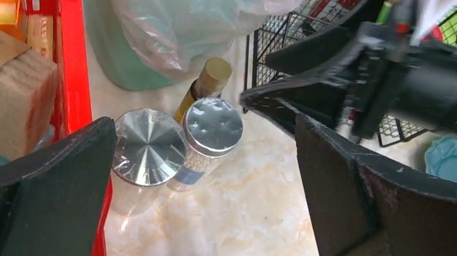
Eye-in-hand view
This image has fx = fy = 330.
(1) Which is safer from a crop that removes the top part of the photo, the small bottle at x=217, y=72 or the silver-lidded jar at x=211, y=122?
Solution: the silver-lidded jar
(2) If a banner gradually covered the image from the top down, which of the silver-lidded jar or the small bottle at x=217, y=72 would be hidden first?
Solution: the small bottle
